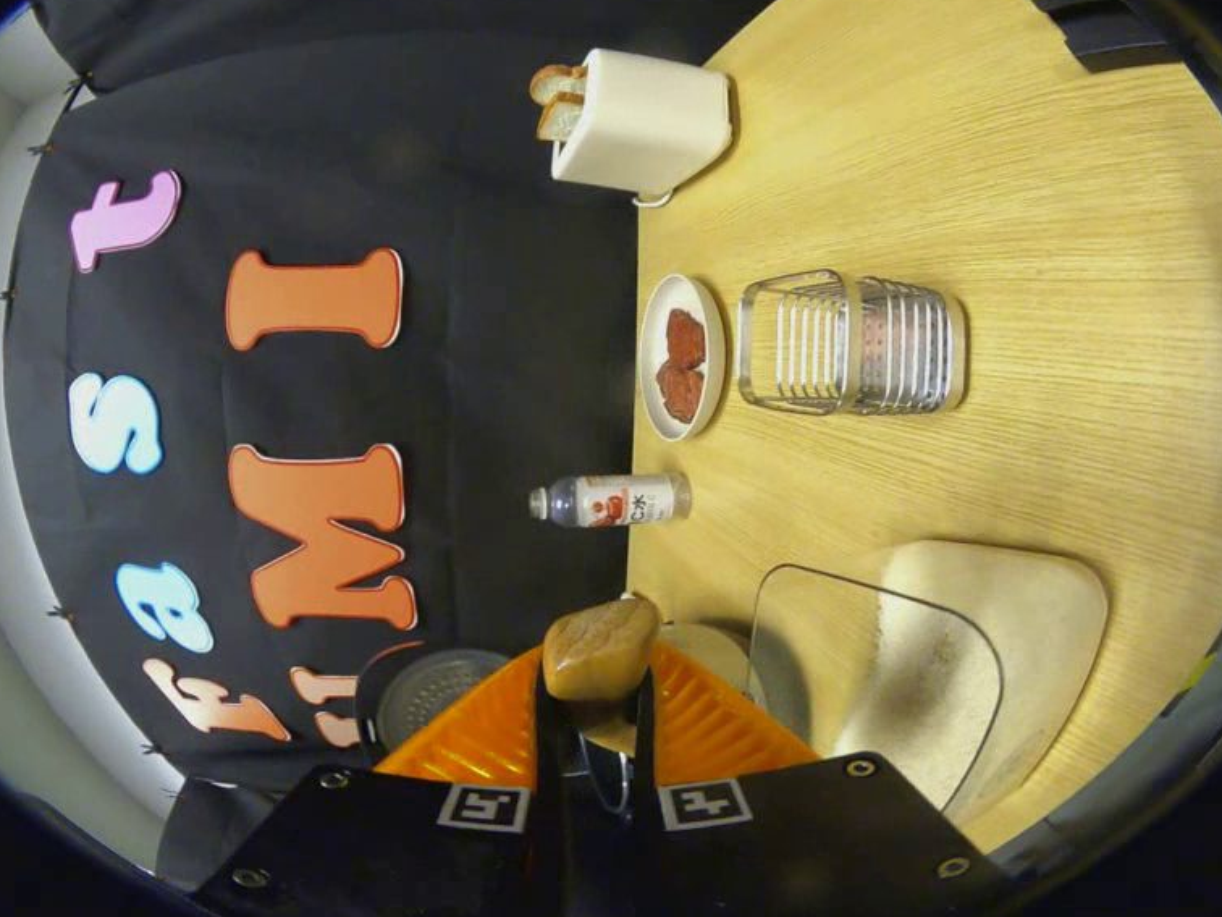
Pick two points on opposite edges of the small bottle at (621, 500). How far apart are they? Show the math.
Physical size ≈ 19.2 cm
Edge pixels: (529, 502), (690, 499)
Size in pixels = √((690 - 529)² + (502 - 499)²) = 161 px
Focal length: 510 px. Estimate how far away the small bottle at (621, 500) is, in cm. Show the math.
Depth = focal length · physical size / size in pixels = 510 · 19.2 / 161 = 60.8 cm
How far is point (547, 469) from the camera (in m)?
0.829
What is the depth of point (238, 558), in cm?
71.2
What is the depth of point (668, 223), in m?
0.656
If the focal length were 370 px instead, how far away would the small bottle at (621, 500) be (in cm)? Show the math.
Depth = focal length · physical size / size in pixels = 370 · 19.2 / 161 = 44.1 cm
